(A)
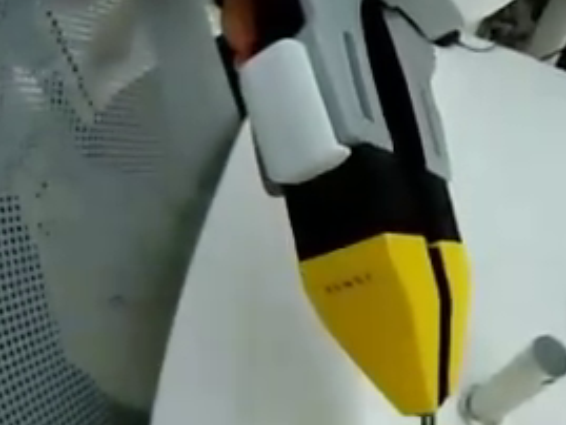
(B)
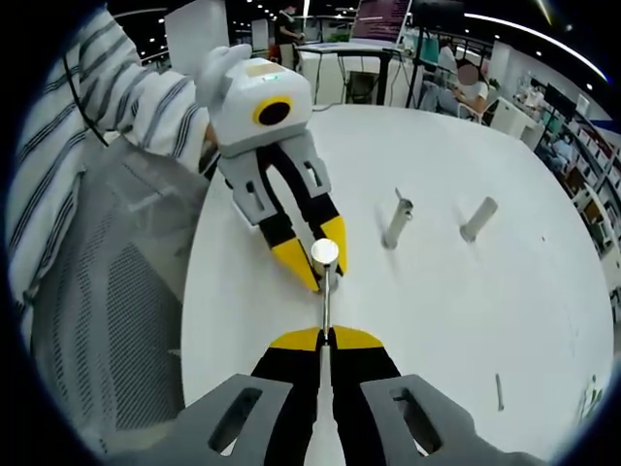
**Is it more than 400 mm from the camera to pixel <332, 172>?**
No.

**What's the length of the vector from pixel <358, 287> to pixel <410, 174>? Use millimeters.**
~209 mm.

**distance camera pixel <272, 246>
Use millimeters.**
~148 mm.

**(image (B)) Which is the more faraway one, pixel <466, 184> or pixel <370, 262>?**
Pixel <466, 184>.

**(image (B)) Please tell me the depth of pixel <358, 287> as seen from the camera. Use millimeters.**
~192 mm.

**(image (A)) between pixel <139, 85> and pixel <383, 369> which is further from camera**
Pixel <139, 85>.

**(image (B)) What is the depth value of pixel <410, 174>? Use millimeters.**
~293 mm.

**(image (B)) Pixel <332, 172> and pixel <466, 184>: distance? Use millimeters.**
~238 mm.

